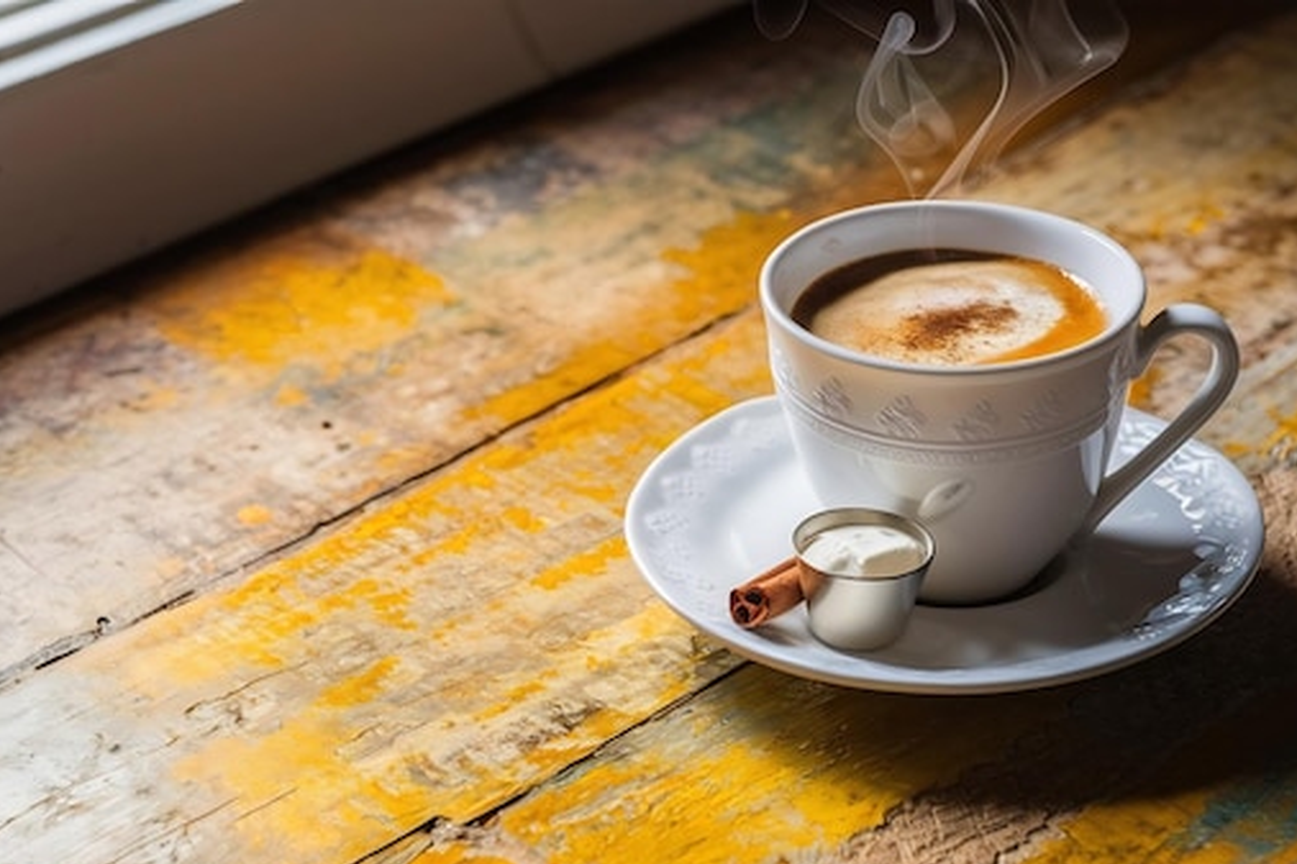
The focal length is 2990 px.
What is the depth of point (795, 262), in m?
0.707
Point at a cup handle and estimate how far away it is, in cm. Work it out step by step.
Pixel: (1190, 414)
Opposite edges: (1088, 529), (1213, 311)
Span in pixels = sqrt((1213 - 1088)^2 + (529 - 311)^2) = 251 px
Real span: about 5.8 cm
Distance from the camera = focal length * real span / span in pixels = 2990 * 5.8 / 251 = 69.1 cm
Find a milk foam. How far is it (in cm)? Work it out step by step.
Pixel: (949, 311)
Opposite edges: (808, 326), (1093, 301)
Span in pixels = sqrt((1093 - 808)^2 + (326 - 301)^2) = 286 px
Real span: about 6.7 cm
Distance from the camera = focal length * real span / span in pixels = 2990 * 6.7 / 286 = 70.0 cm
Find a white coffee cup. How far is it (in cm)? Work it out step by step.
Pixel: (980, 416)
Opposite edges: (770, 349), (1180, 442)
Span in pixels = sqrt((1180 - 770)^2 + (442 - 349)^2) = 420 px
Real span: about 9.4 cm
Distance from the camera = focal length * real span / span in pixels = 2990 * 9.4 / 420 = 66.9 cm
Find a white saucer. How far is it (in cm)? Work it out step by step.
Pixel: (947, 649)
Opposite edges: (629, 542), (1244, 588)
Span in pixels = sqrt((1244 - 629)^2 + (588 - 542)^2) = 617 px
Real span: about 14.2 cm
Distance from the camera = focal length * real span / span in pixels = 2990 * 14.2 / 617 = 68.8 cm
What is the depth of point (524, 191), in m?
0.927
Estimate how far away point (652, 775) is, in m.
0.657
